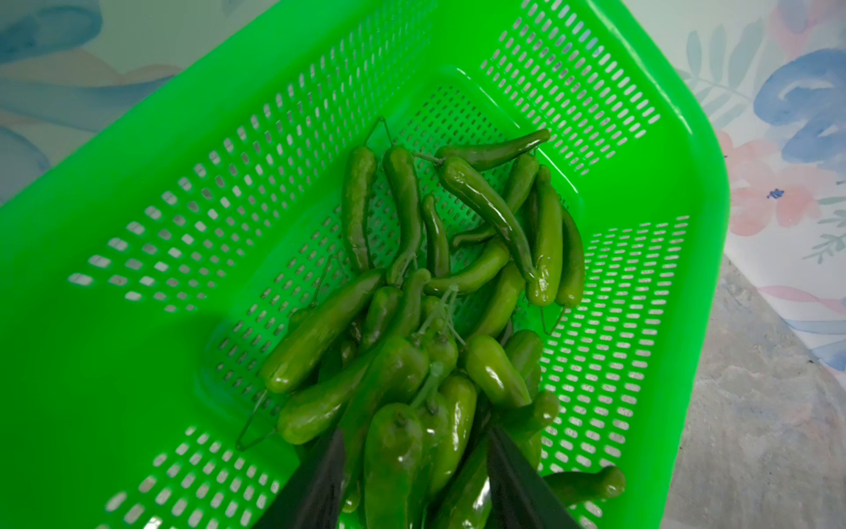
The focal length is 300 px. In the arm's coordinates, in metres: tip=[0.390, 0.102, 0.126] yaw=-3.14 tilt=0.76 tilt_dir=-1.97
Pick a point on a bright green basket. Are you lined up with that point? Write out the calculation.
Bright green basket: pixel (686, 184)
Going straight down, the gripper lands at: (405, 426)
Offset right in the picture ≈ 0.224 m
Offset up in the picture ≈ 0.135 m
Picture right, in the arm's axes = (cos(yaw), sin(yaw)) = (cos(-3.14), sin(-3.14)) = (-1.000, -0.002)
Picture up, in the arm's axes = (-sin(yaw), cos(yaw)) = (0.002, -1.000)
Move = offset right × picture right + offset up × picture up = 0.224 × (-1.000, -0.002) + 0.135 × (0.002, -1.000) = (-0.224, -0.135) m
Goal = tip + move = (0.390, 0.102) + (-0.224, -0.135) = (0.166, -0.033) m
Distance to move = √((-0.224)² + (-0.135)²) = 0.262 m
Lined up (within 0.02 m)? 0.262 ≥ 0.02, so no
